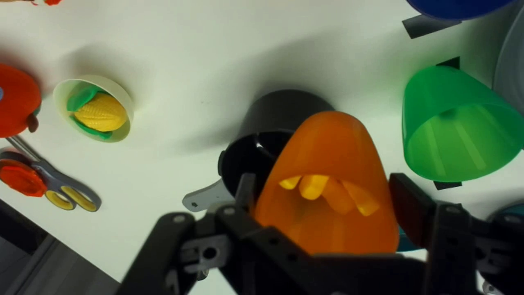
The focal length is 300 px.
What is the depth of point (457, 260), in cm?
8.4
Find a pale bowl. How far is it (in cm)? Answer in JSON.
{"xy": [62, 98], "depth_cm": 31.4}
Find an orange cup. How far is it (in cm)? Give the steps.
Pixel: (332, 143)
Endpoints: (266, 183), (387, 182)
Span in pixels = √((387 - 266)² + (183 - 182)²) = 121 px
True span ≈ 6.1 cm
Distance from the camera = focal length · true span / span in pixels = 300 · 6.1 / 121 = 15.1 cm
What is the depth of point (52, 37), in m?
0.30
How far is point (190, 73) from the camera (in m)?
0.31
